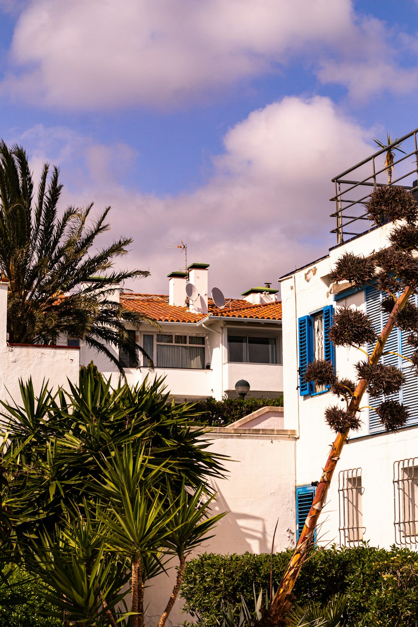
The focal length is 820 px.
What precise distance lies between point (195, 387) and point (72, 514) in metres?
21.1

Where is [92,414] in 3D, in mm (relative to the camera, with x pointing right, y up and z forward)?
(-1749, -1523, 12391)

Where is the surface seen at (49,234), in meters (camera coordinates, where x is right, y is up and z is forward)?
(-3.80, 1.88, 19.66)

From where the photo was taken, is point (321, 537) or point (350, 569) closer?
point (350, 569)

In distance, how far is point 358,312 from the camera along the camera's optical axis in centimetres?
876

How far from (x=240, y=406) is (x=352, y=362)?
1336 centimetres

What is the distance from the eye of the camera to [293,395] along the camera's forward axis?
17031 millimetres

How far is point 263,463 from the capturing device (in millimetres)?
16359

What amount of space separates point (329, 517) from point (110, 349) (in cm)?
1826

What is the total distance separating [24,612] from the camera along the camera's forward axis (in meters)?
11.4

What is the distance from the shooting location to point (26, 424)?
1319cm

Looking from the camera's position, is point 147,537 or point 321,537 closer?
point 147,537

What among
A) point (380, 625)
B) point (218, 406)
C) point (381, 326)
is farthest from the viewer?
point (218, 406)

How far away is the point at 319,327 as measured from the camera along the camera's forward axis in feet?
54.3

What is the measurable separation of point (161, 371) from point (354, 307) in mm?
17723

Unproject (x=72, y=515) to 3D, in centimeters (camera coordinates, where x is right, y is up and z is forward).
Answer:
(-192, -285, 1166)

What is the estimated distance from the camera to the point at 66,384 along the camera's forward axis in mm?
15859

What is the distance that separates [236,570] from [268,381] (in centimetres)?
2060

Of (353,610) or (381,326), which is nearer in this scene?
(353,610)

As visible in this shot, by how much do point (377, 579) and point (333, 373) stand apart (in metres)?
3.75

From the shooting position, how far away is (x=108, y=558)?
10.1 m

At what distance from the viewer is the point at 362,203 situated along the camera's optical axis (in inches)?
621

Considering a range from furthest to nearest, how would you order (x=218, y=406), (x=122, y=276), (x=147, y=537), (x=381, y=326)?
1. (x=218, y=406)
2. (x=122, y=276)
3. (x=381, y=326)
4. (x=147, y=537)
